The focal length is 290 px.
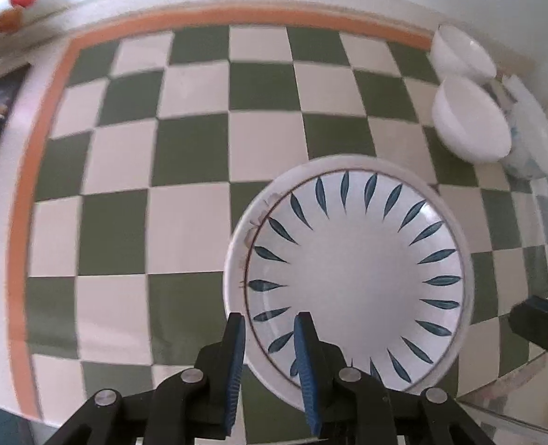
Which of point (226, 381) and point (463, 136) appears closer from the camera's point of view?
point (226, 381)

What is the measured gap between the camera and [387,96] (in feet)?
1.032

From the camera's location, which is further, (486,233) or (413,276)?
(486,233)

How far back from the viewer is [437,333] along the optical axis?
198 mm

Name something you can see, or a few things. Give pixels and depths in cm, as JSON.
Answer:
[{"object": "wider plain white plate", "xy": [235, 265], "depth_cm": 19.8}]

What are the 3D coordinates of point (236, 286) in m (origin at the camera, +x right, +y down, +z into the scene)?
(-0.026, 0.044, 0.193)

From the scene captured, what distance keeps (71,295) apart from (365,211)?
27.8 centimetres

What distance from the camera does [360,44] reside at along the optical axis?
0.340m

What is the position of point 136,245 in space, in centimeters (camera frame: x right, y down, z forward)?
(-12.2, 1.9, 23.5)

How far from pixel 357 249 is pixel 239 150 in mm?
142

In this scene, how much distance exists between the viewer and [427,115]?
316 millimetres

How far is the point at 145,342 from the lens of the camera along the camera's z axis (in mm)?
213

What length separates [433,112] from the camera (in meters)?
0.287

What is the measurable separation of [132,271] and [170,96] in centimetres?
18.9

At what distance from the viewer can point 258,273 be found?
204mm

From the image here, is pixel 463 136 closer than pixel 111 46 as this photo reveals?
Yes

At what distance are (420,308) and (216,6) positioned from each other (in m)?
0.463

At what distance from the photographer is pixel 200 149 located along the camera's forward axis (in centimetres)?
26.7
